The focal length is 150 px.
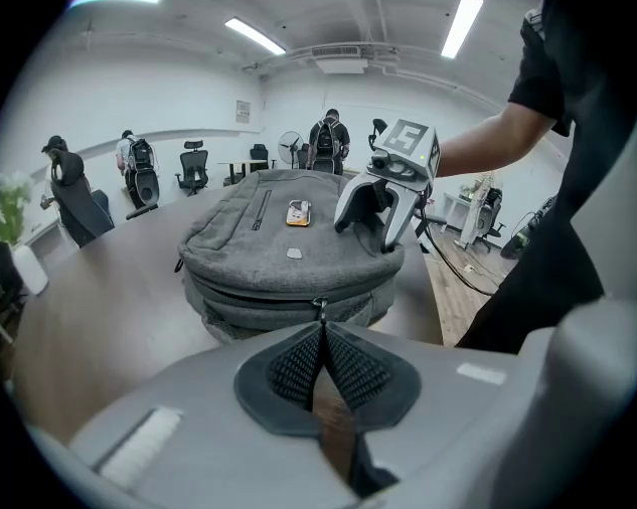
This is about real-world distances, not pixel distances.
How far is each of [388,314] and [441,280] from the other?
1.683 metres

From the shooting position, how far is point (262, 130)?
3.117 metres

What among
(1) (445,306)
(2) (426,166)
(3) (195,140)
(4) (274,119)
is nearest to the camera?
(2) (426,166)

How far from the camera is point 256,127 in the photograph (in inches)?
116.85

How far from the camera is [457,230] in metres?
2.602

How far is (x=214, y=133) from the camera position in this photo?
2.226 meters

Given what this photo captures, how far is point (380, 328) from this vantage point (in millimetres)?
165

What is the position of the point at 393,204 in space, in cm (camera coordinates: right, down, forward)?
(10.8, -7.1, 19.9)

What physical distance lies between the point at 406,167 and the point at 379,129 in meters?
0.919

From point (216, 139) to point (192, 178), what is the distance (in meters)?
1.139

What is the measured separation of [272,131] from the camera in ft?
10.056

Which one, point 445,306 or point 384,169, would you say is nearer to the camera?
point 384,169

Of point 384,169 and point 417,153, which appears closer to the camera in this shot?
point 417,153

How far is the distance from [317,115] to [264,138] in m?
1.513

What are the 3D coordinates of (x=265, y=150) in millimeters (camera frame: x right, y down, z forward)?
(-1359, -2642, 3299)

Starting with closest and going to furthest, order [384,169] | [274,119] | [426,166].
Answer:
1. [426,166]
2. [384,169]
3. [274,119]

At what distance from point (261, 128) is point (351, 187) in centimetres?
452.1

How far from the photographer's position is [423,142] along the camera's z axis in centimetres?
14.9

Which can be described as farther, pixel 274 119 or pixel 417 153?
pixel 274 119

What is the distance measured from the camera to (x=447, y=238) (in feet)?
7.424

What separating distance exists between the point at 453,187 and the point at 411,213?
11.548 ft

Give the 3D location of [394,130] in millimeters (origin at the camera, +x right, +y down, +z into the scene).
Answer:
(114, -185, 174)

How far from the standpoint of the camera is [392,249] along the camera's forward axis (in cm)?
19.5
